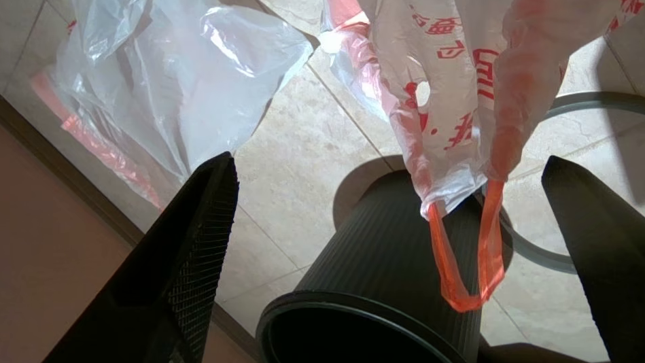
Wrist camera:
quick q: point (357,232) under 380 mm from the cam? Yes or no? no
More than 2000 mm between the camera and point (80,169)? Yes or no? no
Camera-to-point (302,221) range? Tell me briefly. Point (302,221) sits 760 mm from the camera.
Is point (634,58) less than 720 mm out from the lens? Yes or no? yes
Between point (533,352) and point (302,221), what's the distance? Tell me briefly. Point (302,221) lies at a distance from point (533,352) of about 451 mm.
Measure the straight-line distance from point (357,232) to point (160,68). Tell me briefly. Going straight from point (357,232) to point (160,68) covers 380 mm.
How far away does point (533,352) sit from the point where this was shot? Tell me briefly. The distance between the lens and point (533,352) is 706 mm.
